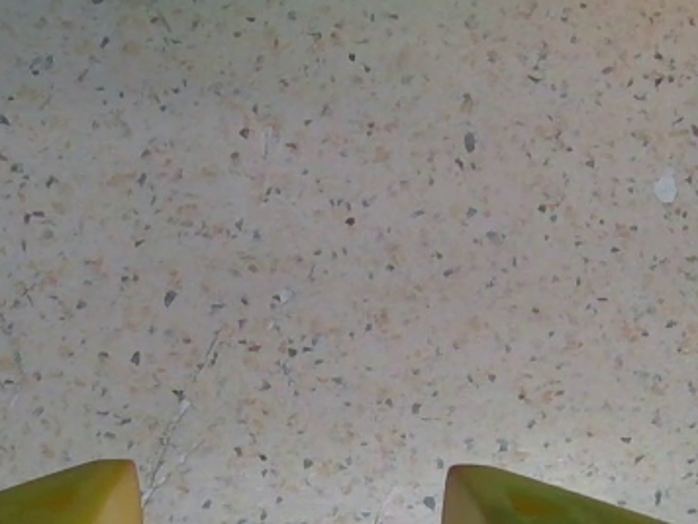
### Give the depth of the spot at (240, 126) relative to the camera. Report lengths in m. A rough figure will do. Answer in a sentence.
From where the picture was taken, the spot at (240, 126) is about 0.21 metres away.

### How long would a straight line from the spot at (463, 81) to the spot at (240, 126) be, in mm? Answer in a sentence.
The segment joining the spot at (463, 81) and the spot at (240, 126) has a length of 65 millimetres.

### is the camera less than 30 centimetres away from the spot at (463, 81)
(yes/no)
Yes.

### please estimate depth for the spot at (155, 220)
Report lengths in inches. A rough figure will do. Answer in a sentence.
From where the picture was taken, the spot at (155, 220) is about 8 inches away.

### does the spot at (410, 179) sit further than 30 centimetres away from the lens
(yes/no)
No.

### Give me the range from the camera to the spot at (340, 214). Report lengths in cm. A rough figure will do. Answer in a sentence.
Along the camera's viewing axis, the spot at (340, 214) is 21 centimetres out.

